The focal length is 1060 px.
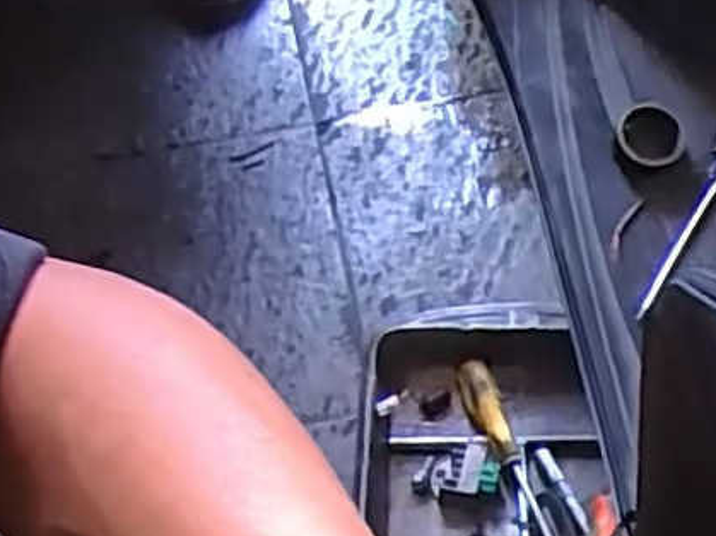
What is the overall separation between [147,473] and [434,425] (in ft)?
1.757

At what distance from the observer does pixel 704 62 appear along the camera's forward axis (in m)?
0.620

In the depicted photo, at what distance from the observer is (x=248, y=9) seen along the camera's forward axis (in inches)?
42.09

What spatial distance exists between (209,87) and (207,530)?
0.785 meters

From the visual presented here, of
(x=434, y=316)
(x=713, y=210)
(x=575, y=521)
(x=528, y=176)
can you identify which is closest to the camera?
(x=713, y=210)

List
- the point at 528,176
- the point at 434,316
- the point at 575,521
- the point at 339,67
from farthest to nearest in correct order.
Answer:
1. the point at 339,67
2. the point at 528,176
3. the point at 434,316
4. the point at 575,521

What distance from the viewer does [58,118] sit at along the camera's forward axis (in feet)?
3.359

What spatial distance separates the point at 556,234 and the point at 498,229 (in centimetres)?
31.3

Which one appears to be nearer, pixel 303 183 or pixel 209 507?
pixel 209 507

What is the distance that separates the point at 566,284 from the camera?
1.928ft

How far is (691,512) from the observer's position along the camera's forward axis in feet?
1.640

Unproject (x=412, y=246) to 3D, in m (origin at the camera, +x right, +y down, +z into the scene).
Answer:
(0.047, -0.018, 0.905)

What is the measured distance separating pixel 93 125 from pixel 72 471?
0.750 meters

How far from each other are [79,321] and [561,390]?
1.863 feet

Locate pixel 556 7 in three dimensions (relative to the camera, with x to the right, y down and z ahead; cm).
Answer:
(11.3, -14.9, 59.5)

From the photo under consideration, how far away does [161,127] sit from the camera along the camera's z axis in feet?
3.226

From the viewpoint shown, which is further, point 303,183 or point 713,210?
point 303,183

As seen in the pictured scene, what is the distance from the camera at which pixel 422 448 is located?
798 mm

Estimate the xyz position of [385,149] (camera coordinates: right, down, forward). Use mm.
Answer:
(25, -108, 965)

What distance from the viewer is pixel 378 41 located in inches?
40.44

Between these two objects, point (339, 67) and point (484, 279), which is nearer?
point (484, 279)

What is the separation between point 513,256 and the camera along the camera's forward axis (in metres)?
0.893

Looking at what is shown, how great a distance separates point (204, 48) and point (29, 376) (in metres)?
0.757
